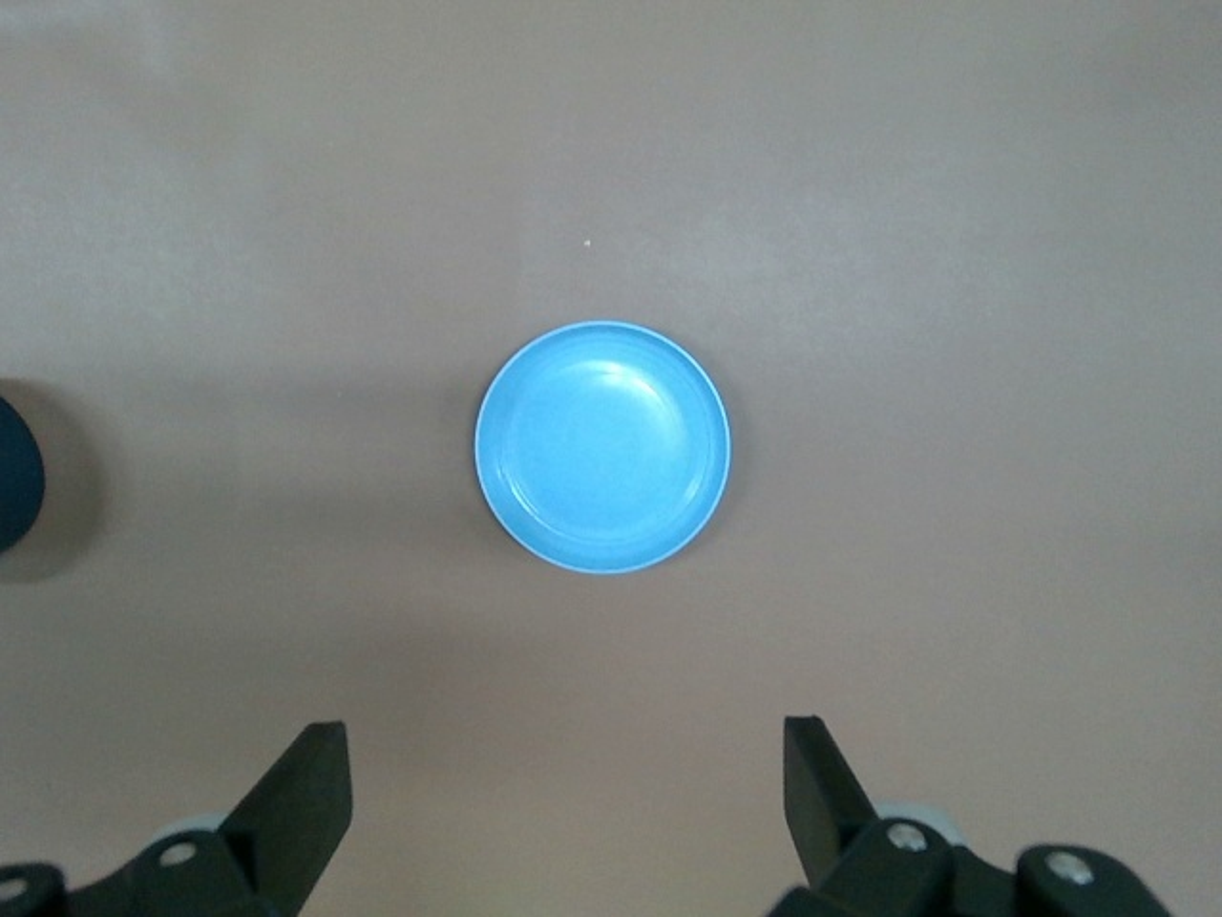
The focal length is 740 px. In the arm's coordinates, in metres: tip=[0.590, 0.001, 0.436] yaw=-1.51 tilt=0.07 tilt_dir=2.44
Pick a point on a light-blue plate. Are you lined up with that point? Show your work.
Light-blue plate: at (600, 428)
Spot straight below the gripper: (623, 446)
Error right in the picture: about -0.018 m
Error up in the picture: about 0.014 m
Picture right, in the arm's axes = (cos(yaw), sin(yaw)) = (cos(-1.51), sin(-1.51)) = (0.061, -0.998)
Picture up, in the arm's axes = (-sin(yaw), cos(yaw)) = (0.998, 0.061)
Move = error right * picture right + error up * picture up = -0.018 * (0.061, -0.998) + 0.014 * (0.998, 0.061) = (0.013, 0.019) m
Target = tip + move = (0.590, 0.001) + (0.013, 0.019) = (0.603, 0.020) m
Distance to move = sqrt(0.013^2 + 0.019^2) = 0.023 m
Lined up (within 0.02 m)? 0.023 >= 0.02, so no
